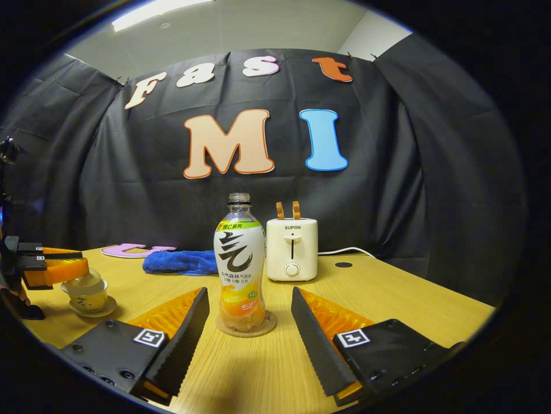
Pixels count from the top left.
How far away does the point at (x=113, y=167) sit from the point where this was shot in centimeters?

76.7

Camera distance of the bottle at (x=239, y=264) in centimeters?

19.4

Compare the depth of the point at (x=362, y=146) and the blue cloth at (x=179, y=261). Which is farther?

point at (x=362, y=146)

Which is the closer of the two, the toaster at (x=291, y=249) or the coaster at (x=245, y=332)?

coaster

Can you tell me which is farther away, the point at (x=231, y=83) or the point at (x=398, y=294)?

point at (x=231, y=83)

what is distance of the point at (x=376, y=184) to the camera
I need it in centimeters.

65.2

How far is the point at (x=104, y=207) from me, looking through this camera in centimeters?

76.2

